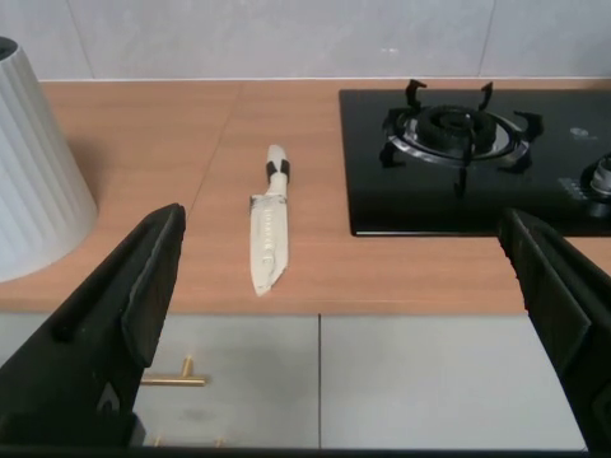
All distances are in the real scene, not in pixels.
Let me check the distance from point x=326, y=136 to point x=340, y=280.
A straight line from point x=326, y=136 to point x=340, y=280 would be 267 mm long.
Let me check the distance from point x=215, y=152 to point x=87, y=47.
A straight line from point x=215, y=152 to point x=87, y=47 would be 472 mm long.
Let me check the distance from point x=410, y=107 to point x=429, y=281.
A straight line from point x=410, y=107 to point x=429, y=281 would be 344 mm long.
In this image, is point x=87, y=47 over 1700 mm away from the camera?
no
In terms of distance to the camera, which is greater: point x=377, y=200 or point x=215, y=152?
Checking point x=377, y=200 against point x=215, y=152, the farther from the camera turns out to be point x=215, y=152.
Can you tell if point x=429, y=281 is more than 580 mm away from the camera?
no
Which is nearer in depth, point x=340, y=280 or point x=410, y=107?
Between point x=340, y=280 and point x=410, y=107, the one that comes first in depth is point x=340, y=280.
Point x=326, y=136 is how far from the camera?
Looking through the camera, point x=326, y=136 is about 594 mm away.
